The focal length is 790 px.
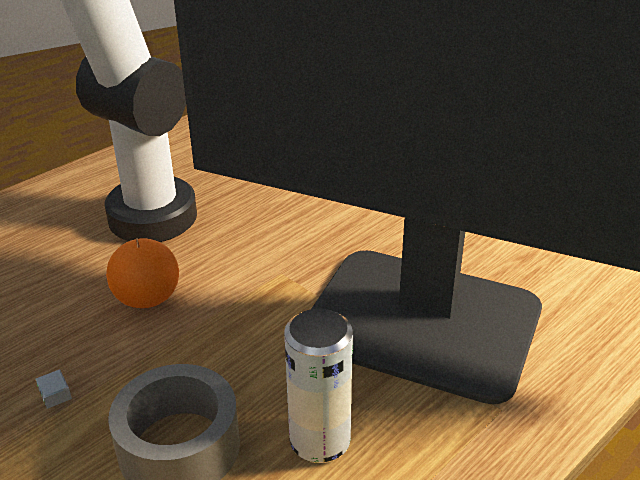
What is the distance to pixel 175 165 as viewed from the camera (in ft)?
3.54

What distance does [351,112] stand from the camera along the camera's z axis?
0.71 metres

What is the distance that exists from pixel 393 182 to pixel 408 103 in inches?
3.24

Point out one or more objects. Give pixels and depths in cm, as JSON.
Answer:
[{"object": "monitor", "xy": [431, 152], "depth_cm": 69.5}, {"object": "can", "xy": [319, 384], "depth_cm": 61.2}]

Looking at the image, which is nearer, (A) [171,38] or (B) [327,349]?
(B) [327,349]

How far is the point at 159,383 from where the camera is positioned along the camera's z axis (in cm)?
69.1

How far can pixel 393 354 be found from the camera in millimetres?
764

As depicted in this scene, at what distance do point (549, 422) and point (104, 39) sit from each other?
22.08 inches

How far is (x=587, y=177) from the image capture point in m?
0.65

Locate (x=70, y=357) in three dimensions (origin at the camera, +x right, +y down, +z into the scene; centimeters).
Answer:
(-24.6, 11.6, 78.0)

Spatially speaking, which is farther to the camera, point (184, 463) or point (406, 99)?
point (406, 99)

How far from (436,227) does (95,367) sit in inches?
14.02

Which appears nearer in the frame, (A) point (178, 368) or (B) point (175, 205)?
(A) point (178, 368)

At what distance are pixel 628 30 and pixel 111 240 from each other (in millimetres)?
616

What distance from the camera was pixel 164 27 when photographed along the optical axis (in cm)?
375.4

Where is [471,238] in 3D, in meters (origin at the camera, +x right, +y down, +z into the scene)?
(0.179, -0.002, 0.935)

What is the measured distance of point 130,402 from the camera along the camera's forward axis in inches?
26.28

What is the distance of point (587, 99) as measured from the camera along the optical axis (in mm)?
612
